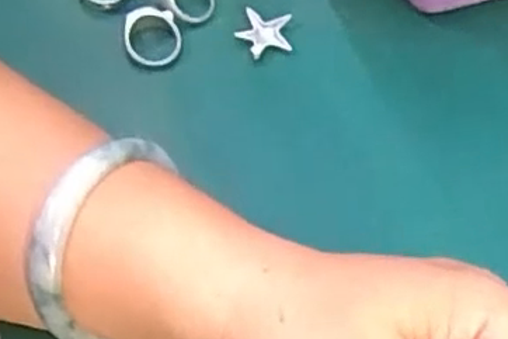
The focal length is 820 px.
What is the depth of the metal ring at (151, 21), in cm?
34.2
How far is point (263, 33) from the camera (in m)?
0.346
